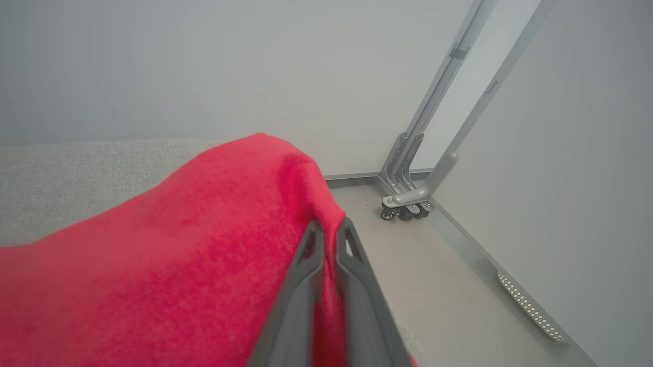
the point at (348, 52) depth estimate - 0.512 metres
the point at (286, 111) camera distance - 0.555 metres
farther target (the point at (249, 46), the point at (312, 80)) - the point at (312, 80)
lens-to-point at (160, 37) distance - 0.383 metres
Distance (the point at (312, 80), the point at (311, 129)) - 0.115 metres
